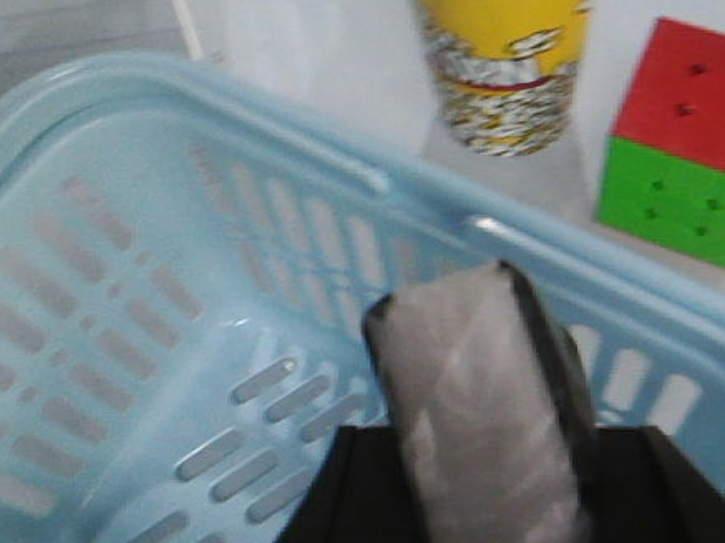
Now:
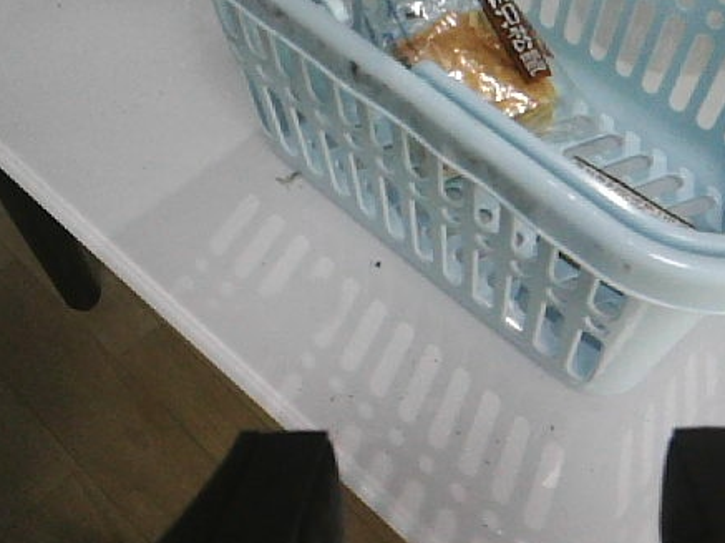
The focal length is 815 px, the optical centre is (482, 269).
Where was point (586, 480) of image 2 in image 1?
out of view
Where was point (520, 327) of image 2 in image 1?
out of view
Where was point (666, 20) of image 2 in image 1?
hidden
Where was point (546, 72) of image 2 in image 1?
hidden
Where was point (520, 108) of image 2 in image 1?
hidden
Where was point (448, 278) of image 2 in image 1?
out of view
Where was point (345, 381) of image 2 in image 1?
out of view
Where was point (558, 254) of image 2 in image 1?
out of view
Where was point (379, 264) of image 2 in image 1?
out of view
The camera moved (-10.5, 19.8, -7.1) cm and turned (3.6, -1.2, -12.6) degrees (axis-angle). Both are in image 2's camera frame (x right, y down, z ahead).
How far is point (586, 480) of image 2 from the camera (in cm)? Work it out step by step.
In image 1: out of view, so can't triangulate
Depth ≈ 38.8 cm
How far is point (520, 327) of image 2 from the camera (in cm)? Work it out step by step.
In image 1: out of view, so can't triangulate
Depth ≈ 39.6 cm
